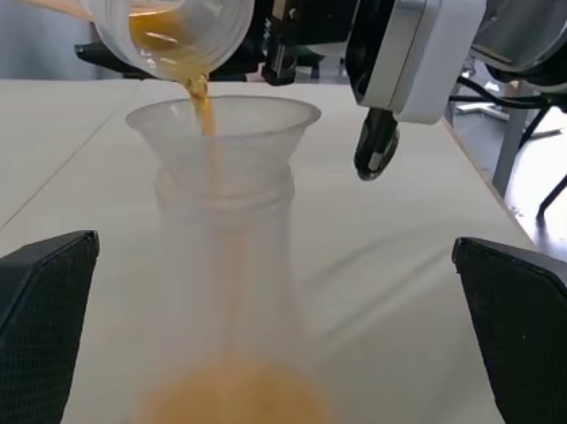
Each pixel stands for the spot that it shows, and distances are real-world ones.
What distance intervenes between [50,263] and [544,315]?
0.232 feet

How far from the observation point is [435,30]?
0.13 m

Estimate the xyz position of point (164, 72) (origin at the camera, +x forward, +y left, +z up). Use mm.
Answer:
(152, 35, 41)

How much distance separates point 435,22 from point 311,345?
182 mm

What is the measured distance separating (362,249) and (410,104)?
0.718 feet

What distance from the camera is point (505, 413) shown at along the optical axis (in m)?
0.09

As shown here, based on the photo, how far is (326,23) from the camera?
161 mm

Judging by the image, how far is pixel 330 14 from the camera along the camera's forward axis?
0.16 metres

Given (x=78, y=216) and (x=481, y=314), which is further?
(x=78, y=216)

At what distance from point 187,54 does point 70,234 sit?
7.4cm

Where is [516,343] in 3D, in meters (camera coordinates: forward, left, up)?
(0.081, -0.035, -0.020)

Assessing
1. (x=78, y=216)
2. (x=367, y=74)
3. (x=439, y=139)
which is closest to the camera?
(x=367, y=74)

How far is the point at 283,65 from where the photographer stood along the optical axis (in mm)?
168

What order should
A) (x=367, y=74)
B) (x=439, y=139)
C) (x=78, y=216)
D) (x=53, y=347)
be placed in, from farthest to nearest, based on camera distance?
(x=439, y=139) → (x=78, y=216) → (x=367, y=74) → (x=53, y=347)

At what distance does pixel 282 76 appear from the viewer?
0.17m

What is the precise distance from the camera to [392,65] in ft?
0.46

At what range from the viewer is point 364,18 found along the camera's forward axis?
15.3cm

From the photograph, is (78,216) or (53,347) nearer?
(53,347)

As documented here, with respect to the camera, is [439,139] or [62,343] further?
[439,139]

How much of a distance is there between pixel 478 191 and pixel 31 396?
43.4 centimetres

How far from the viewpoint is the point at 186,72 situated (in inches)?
5.94

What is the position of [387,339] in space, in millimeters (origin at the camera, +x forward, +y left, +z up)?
(279, -53, -67)

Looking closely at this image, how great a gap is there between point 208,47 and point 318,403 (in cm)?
16.3
